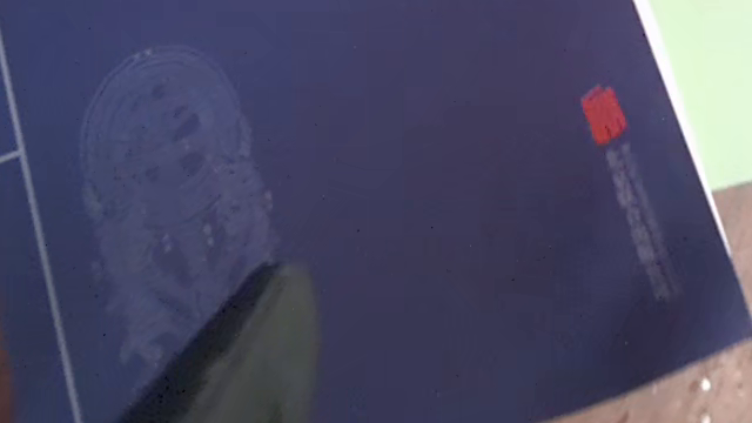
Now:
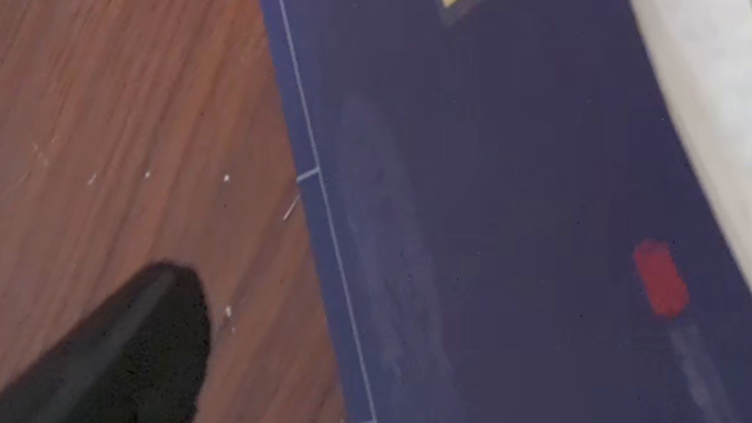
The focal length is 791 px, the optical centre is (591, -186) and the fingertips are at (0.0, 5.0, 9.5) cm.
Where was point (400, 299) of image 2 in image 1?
[186, 260]
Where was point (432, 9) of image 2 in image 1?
out of view
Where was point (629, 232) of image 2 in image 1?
[577, 87]
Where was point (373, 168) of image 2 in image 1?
[168, 124]
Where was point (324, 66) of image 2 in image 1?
[69, 23]
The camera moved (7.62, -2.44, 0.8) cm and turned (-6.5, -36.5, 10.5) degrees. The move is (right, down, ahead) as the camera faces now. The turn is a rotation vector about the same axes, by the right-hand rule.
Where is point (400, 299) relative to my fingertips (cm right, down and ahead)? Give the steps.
Match in image 1: (186, 260)
Lens distortion: small
Without the rotation = (186, 260) rotated by (6.5, 36.5, -10.5) degrees = (795, 134)
Parallax in x = 795 - 400 = 395 px
Pixels from centre = 795 - 591 = 204 px
Depth = (focal length * move right - pixels from centre * move ahead) / parallax = (791 * 7.62 - 204 * 0.8) / 395 = (6027.42 - 163.2) / 395 = 5864.22 / 395 = 14.8 cm
Right of the camera ~ -3.6 cm
Down from the camera ~ 8.4 cm
From the fingertips = (right, down, depth) - fingertips = (-3.6, 8.4, 14.8) - (0.0, 5.0, 9.5) = (-3.6, 3.4, 5.3) cm
Between the fingers? no
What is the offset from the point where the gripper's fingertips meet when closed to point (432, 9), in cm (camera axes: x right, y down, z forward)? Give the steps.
Match in image 1: out of view, so can't triangulate
Depth by eye ~ 12.8 cm
Right of the camera ~ -2.6 cm
Down from the camera ~ 2.9 cm
From the fingertips = (right, down, depth) - fingertips = (-2.6, 2.9, 12.8) - (0.0, 5.0, 9.5) = (-2.6, -2.1, 3.3) cm
Between the fingers? no
